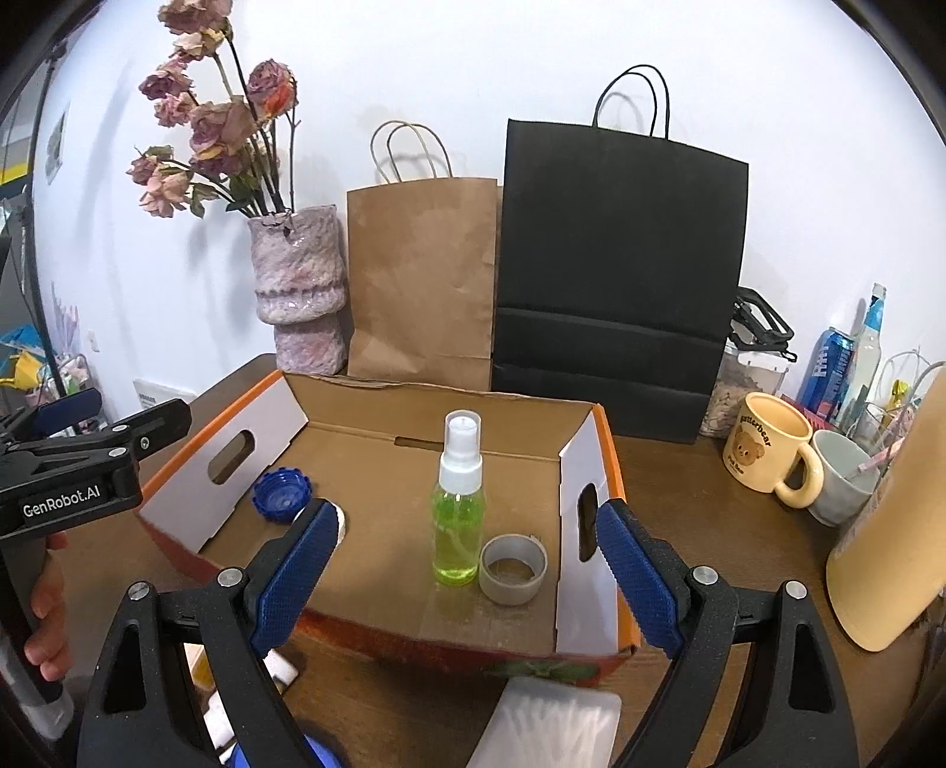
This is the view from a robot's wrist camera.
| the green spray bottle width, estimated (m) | 0.030 |
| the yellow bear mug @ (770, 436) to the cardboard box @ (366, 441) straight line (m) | 0.417 |
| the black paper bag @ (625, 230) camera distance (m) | 0.294 |
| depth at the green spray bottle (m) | 0.188 |
